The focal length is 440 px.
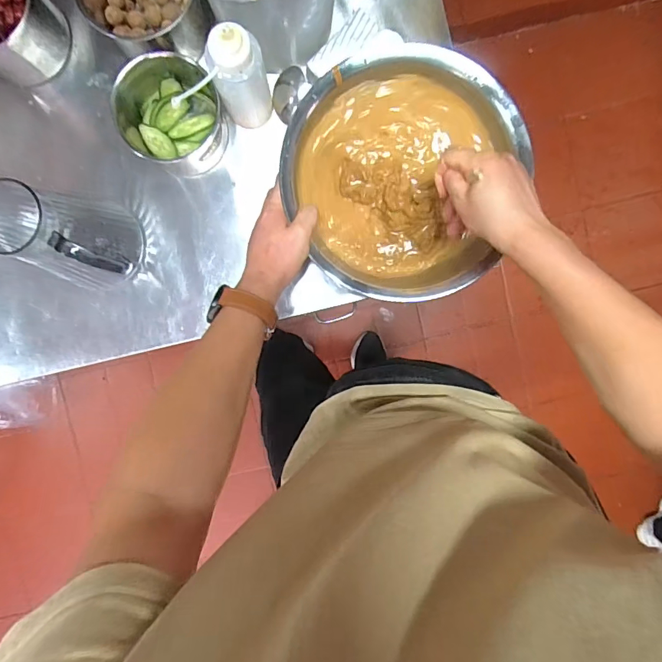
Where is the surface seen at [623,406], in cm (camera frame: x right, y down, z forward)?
(25.0, 6.5, 38.0)

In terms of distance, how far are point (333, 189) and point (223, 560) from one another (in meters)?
0.472

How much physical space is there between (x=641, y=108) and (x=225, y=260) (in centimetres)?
152.0

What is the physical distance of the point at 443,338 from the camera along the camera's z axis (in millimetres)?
1455

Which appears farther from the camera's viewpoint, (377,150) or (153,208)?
(153,208)

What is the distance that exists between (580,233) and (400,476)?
1.422m

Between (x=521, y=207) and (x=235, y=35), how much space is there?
368 mm

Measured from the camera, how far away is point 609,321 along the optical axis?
38.7 centimetres

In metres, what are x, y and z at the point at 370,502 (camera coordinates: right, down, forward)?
(0.028, 0.122, 0.315)

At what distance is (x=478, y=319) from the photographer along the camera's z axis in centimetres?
143.0

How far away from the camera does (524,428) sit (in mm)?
525

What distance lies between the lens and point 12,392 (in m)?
1.033

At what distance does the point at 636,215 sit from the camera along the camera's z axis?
153.6 centimetres

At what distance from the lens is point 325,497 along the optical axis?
13.19 inches

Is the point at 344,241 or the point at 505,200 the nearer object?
the point at 505,200

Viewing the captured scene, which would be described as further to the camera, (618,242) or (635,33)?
(618,242)

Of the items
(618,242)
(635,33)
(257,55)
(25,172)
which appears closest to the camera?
(257,55)

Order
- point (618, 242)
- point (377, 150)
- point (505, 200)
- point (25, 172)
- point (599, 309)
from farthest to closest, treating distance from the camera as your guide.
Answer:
point (618, 242)
point (25, 172)
point (377, 150)
point (505, 200)
point (599, 309)

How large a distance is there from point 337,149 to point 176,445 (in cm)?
42.7

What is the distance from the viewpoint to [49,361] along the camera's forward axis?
26.41 inches

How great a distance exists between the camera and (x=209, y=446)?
0.376 meters

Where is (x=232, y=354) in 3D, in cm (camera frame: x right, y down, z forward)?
(-9.4, 2.3, 42.4)

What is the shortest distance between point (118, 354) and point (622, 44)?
1707 millimetres
